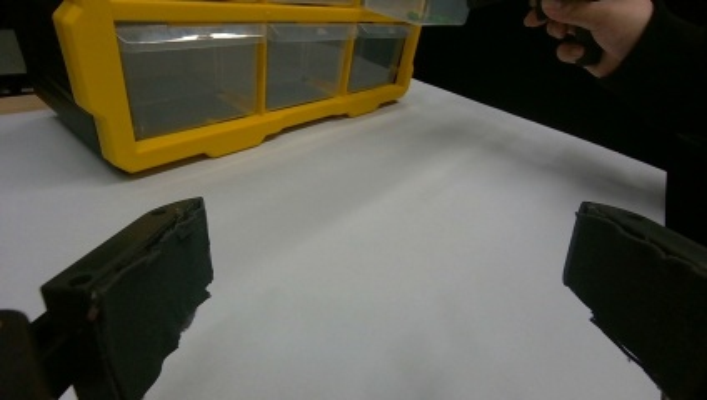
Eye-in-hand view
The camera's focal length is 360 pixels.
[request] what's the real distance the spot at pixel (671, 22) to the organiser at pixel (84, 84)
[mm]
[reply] My estimate is 477 millimeters.
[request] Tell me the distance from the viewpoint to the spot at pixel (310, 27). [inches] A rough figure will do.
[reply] Looks like 13 inches.
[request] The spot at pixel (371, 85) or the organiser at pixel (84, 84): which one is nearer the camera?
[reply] The organiser at pixel (84, 84), I think.
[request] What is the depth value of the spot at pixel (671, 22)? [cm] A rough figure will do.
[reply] That's 33 centimeters.
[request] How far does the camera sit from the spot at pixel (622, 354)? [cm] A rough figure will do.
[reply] Its depth is about 21 centimeters.
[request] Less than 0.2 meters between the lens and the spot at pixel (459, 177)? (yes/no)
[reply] no
